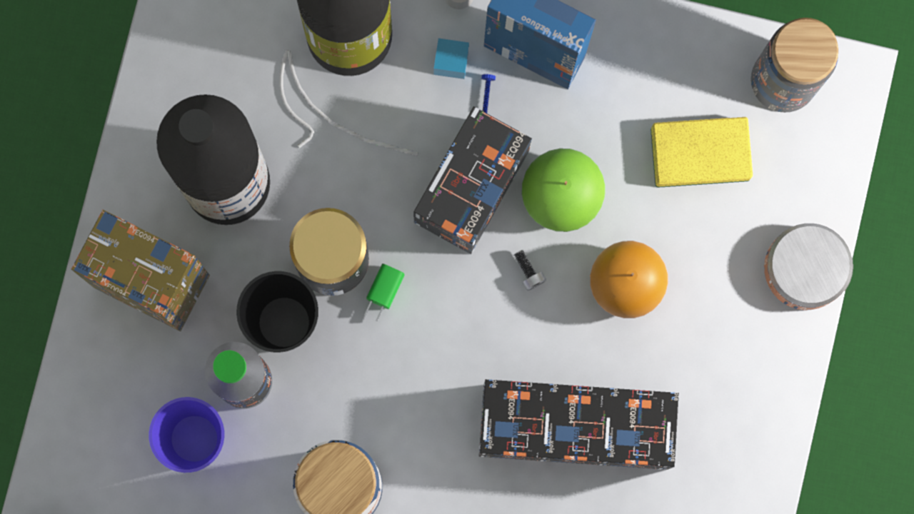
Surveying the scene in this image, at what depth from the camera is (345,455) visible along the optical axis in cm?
219.0

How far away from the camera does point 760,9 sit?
3141 mm

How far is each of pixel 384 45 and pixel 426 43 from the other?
0.226ft

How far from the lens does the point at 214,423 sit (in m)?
2.319

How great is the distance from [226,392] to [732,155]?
1.853ft

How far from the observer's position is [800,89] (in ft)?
7.445

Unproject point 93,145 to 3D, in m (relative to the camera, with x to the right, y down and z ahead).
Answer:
(-0.481, -0.147, 3.109)

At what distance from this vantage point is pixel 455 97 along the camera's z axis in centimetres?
239.0

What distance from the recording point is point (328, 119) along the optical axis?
2382 millimetres

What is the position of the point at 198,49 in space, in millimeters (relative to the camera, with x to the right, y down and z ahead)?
(-263, -212, 2394)

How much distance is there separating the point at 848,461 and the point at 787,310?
75.3 centimetres

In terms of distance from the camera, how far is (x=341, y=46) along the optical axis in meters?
2.252

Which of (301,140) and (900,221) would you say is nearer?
(301,140)

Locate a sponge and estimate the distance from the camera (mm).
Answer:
(701, 152), 2360 mm

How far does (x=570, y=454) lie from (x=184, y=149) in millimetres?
487

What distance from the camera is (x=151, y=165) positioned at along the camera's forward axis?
237.8 centimetres

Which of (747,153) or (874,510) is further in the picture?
(874,510)

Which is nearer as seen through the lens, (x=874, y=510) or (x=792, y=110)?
(x=792, y=110)

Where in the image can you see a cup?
(277, 311)
